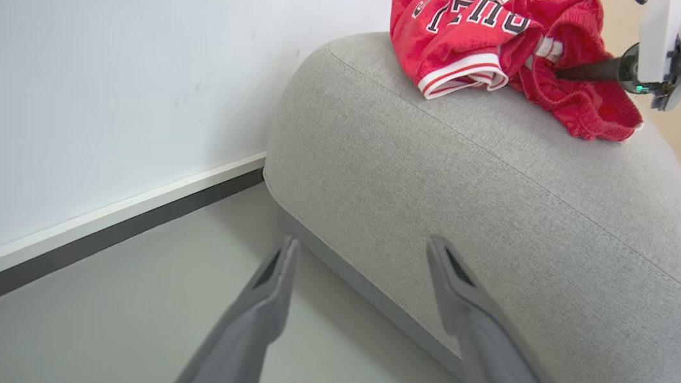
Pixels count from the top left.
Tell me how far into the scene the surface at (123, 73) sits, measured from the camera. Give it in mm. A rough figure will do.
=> 354 mm
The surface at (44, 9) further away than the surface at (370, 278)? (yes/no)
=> no
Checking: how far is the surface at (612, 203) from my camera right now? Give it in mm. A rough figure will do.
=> 273 mm
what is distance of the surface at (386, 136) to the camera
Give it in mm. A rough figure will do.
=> 339 mm
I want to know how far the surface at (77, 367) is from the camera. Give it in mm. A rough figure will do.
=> 327 mm
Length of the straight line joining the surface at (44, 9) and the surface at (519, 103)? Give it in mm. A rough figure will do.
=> 464 mm
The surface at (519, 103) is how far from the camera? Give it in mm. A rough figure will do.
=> 350 mm
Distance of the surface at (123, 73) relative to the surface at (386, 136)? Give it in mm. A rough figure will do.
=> 294 mm
